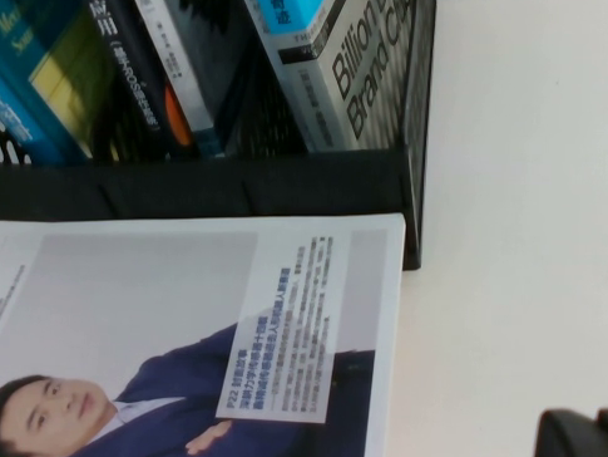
From this vantage point, how far off is the book at pixel (x=360, y=49)? Use a full sentence.
From where the picture was taken, the book at pixel (x=360, y=49) is about 432 mm away.

From this vantage point, how far off is point (x=381, y=373)? Use a full sentence.
From where the picture was taken, point (x=381, y=373) is about 341 mm away.

From this vantage point, how far off is point (x=341, y=403)? Use a full sentence.
From where the picture was taken, point (x=341, y=403) is about 335 mm away.

From this vantage point, how far off is point (x=459, y=408)? Use a full sentence.
From where the picture was taken, point (x=459, y=408) is about 374 mm away.

From this vantage point, how far off is point (x=147, y=30)? Use a full sentence.
From where the picture was taken, point (x=147, y=30) is about 400 mm away.

From this vantage point, how far off is point (x=469, y=141)? Use a full sentence.
From where the picture was taken, point (x=469, y=141) is about 493 mm away.

Depth estimate for point (x=489, y=436), please. Use a full sentence.
The range from the camera to point (x=489, y=436) is 362 mm.

